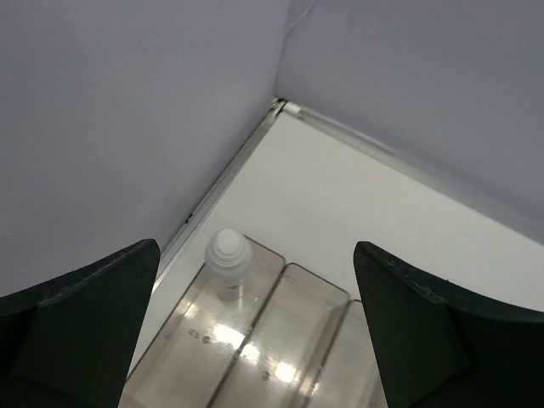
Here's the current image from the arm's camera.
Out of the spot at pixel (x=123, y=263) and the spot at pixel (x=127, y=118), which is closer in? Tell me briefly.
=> That's the spot at pixel (x=123, y=263).
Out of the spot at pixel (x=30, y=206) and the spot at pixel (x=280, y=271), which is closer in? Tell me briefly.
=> That's the spot at pixel (x=30, y=206).
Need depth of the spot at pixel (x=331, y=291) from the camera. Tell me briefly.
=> Looks like 39.9 cm.
